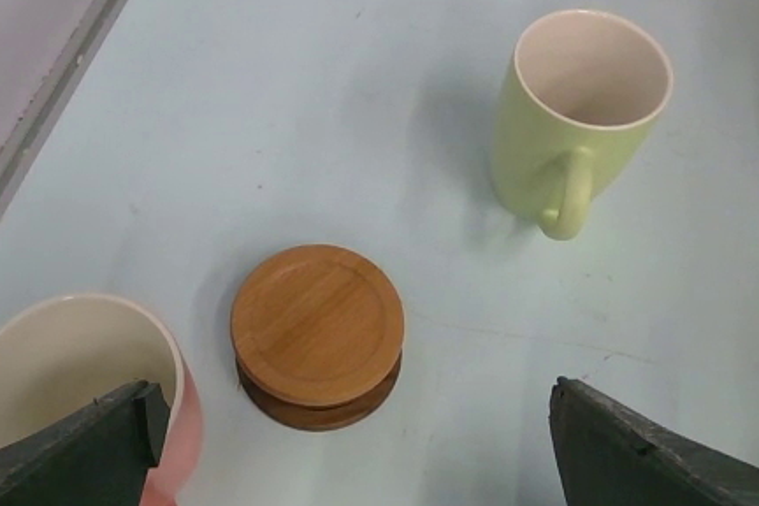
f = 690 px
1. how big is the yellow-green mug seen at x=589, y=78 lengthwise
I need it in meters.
0.116
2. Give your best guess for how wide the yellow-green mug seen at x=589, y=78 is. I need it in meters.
0.075
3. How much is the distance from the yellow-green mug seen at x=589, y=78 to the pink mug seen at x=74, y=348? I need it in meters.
0.303
